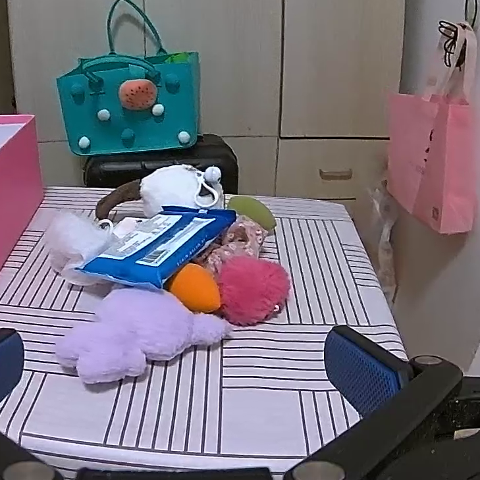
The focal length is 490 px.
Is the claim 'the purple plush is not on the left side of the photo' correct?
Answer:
no
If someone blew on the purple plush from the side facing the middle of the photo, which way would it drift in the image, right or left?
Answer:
left
